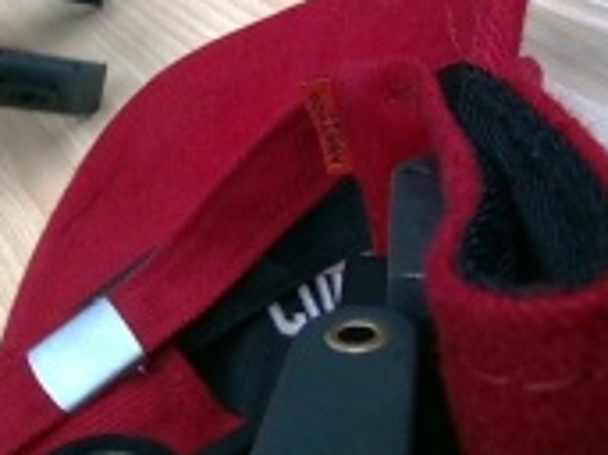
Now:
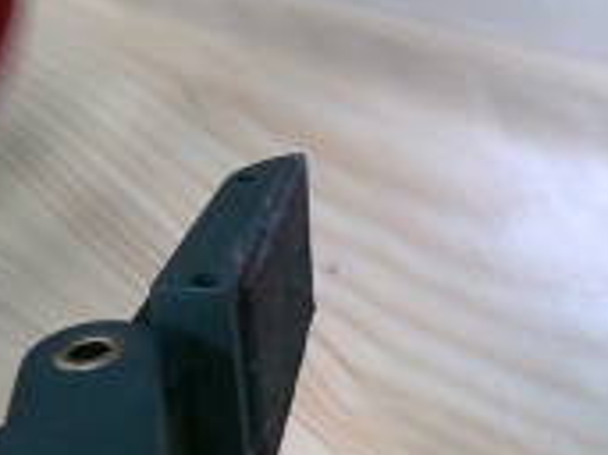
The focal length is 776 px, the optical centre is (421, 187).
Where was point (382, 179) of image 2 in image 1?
hidden
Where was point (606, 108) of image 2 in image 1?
out of view
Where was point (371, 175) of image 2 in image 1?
hidden
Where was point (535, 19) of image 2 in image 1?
out of view
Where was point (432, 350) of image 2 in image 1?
hidden
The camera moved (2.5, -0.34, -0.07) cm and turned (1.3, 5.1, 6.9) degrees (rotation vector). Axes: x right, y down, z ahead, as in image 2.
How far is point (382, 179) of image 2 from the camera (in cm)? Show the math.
Match in image 1: hidden, so can't triangulate
Estimated depth ≈ 23.0 cm
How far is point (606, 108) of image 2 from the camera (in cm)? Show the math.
Match in image 1: out of view, so can't triangulate
Estimated depth ≈ 22.0 cm
